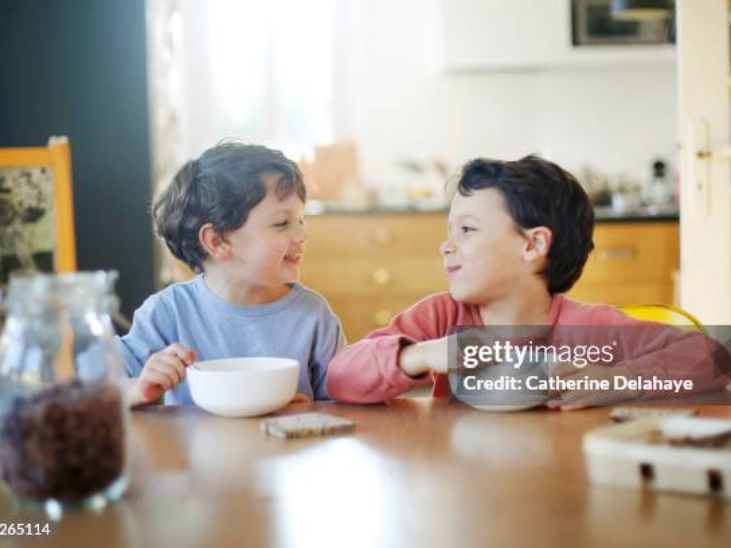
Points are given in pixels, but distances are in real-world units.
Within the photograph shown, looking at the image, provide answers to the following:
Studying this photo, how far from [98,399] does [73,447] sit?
0.04 metres

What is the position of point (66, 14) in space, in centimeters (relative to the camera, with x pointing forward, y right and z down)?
(248, -76, -66)

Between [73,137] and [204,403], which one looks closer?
[204,403]

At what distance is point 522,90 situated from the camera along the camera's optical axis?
4.51m

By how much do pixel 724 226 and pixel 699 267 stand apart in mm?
132

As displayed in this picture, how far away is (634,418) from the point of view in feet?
3.43

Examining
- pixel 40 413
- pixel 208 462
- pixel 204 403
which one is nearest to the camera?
pixel 40 413

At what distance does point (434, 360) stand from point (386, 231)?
276 cm

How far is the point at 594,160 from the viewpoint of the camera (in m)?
4.52

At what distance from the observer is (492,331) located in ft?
4.65

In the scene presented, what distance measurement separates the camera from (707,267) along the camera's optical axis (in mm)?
2688

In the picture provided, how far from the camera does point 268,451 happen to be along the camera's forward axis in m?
0.96

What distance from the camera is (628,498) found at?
778mm

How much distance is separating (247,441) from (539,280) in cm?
60

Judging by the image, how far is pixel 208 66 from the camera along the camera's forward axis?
451cm

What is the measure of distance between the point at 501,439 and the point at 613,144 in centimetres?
375

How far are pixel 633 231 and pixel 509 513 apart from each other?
3.20 metres

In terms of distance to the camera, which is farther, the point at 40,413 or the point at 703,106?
the point at 703,106

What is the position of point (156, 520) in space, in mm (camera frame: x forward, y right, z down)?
(747, -160, 188)

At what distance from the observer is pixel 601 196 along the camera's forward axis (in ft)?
13.7

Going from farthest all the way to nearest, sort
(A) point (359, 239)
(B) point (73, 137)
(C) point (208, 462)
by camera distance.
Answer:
(A) point (359, 239)
(B) point (73, 137)
(C) point (208, 462)

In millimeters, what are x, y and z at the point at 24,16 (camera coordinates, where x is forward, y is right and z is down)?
(2445, -850, -642)

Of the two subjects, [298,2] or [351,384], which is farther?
[298,2]
